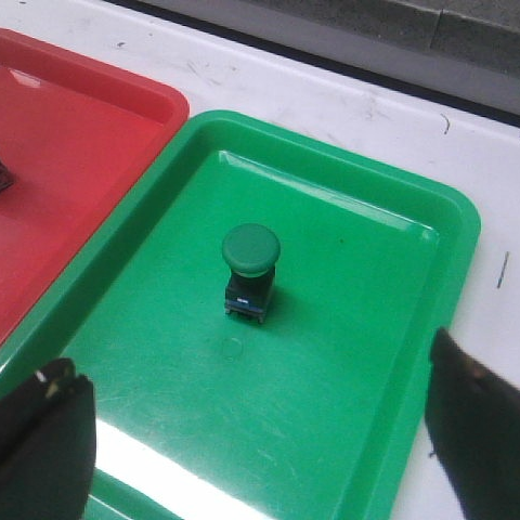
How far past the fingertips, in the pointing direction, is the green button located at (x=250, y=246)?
22.1cm
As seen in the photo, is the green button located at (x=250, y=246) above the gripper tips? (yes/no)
yes
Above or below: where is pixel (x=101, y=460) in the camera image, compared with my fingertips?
below
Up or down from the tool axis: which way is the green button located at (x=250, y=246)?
down
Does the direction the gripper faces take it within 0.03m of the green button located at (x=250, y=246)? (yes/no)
no
